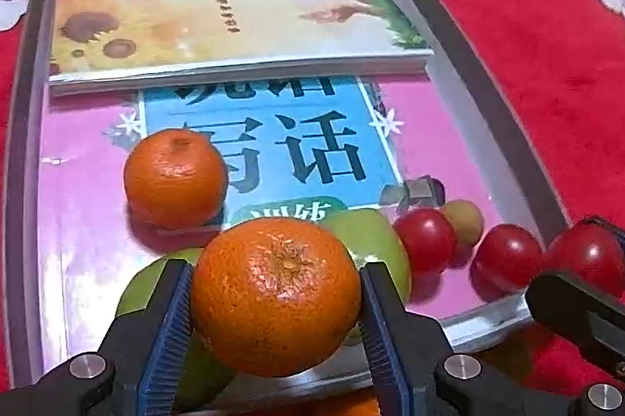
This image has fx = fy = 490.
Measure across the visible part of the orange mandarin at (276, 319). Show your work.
Actual size ≈ 3.8 cm
Edges: (276, 217), (276, 377)
Apparent size = 377 - 217 = 160 px
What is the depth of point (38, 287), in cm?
15.9
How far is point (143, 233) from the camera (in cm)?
18.3
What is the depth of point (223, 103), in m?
0.229
